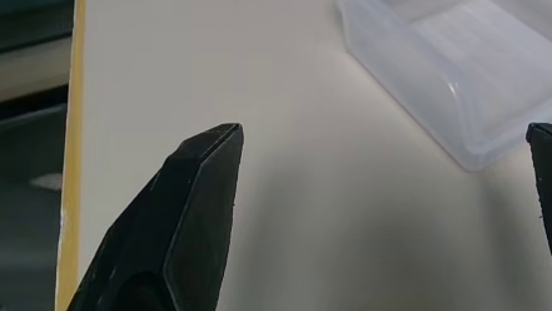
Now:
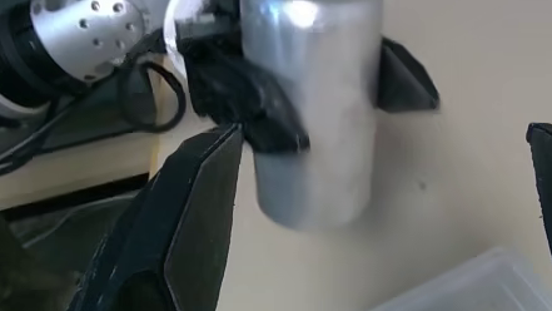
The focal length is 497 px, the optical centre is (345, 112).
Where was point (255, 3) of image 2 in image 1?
out of view
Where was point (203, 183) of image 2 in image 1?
on the gripper
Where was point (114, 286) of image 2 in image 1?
on the gripper
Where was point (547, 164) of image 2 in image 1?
on the gripper
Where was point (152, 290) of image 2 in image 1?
on the gripper
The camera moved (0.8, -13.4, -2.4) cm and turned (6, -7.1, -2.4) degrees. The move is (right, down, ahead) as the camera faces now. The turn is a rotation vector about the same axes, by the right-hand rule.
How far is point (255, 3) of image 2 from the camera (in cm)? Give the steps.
Match in image 1: out of view, so can't triangulate
Depth by eye ≈ 17.9 cm
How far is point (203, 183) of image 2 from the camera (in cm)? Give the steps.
Match in image 1: it moves with the camera, so can't triangulate
Depth by eye ≈ 9.8 cm
